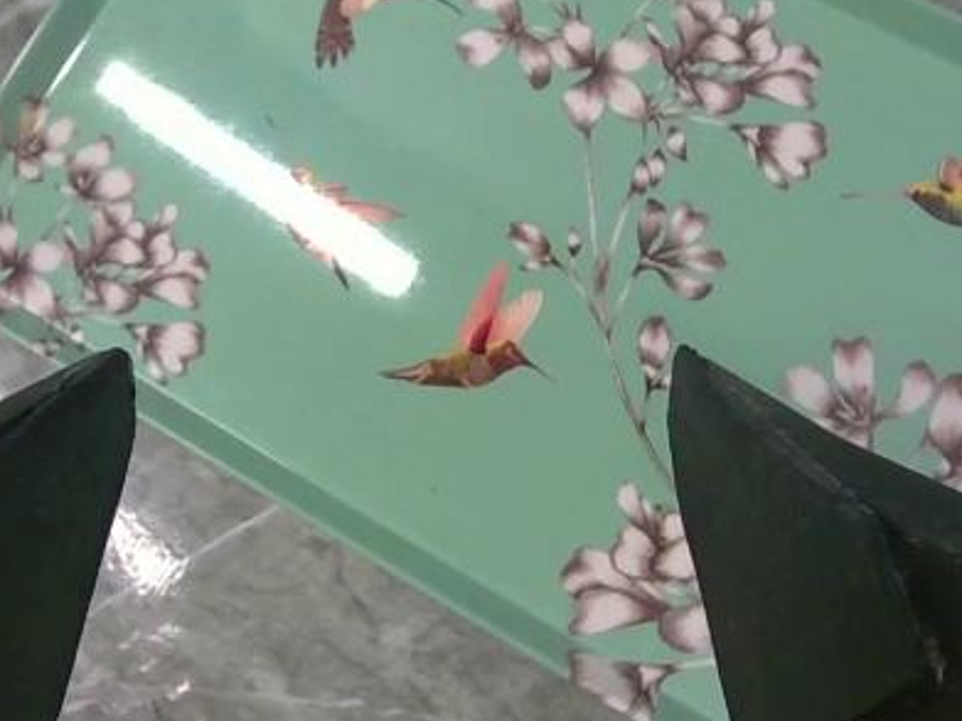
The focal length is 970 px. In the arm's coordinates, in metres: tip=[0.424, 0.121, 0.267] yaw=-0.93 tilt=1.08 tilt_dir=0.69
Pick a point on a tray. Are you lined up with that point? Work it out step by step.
Tray: pixel (259, 168)
Spot straight below the gripper: (472, 427)
Gap right in the image: about -0.091 m
Gap up in the image: about 0.110 m
Image right, in the arm's axes = (cos(yaw), sin(yaw)) = (cos(-0.93), sin(-0.93)) = (0.598, -0.802)
Image up, in the arm's axes = (-sin(yaw), cos(yaw)) = (0.802, 0.598)
Move = gap right * image right + gap up * image up = -0.091 * (0.598, -0.802) + 0.110 * (0.802, 0.598) = (0.034, 0.139) m
New position = tip + move = (0.424, 0.121) + (0.034, 0.139) = (0.458, 0.260) m
Distance to move = sqrt(0.034^2 + 0.139^2) = 0.143 m
Lined up (within 0.02 m)? 0.143 >= 0.02, so no
